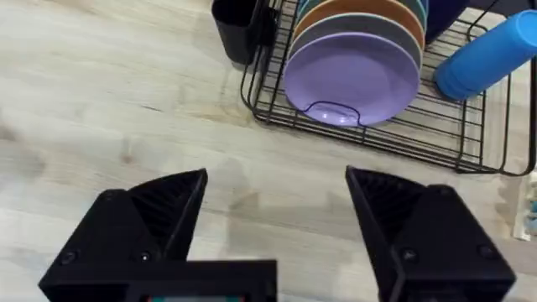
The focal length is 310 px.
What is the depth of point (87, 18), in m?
0.499
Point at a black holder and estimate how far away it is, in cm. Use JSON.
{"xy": [239, 30], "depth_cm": 37.5}
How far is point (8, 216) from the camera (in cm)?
41.9
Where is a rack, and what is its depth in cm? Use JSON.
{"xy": [277, 113], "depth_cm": 47.5}
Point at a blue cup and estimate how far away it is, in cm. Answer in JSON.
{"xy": [486, 54], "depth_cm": 41.3}
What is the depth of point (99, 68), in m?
0.480
